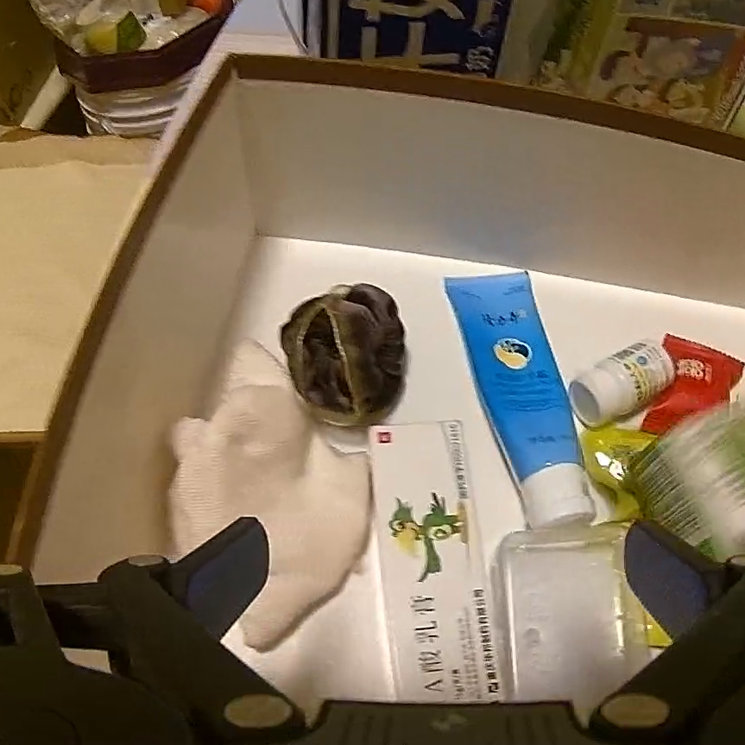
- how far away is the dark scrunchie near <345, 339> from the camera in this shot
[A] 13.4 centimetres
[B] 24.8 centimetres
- [B] 24.8 centimetres
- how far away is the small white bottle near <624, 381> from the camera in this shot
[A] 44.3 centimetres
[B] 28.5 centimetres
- [B] 28.5 centimetres
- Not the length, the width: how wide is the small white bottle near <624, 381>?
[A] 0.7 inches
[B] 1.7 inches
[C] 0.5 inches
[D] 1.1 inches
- [D] 1.1 inches
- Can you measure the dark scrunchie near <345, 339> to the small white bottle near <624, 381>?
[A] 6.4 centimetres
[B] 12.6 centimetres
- [B] 12.6 centimetres
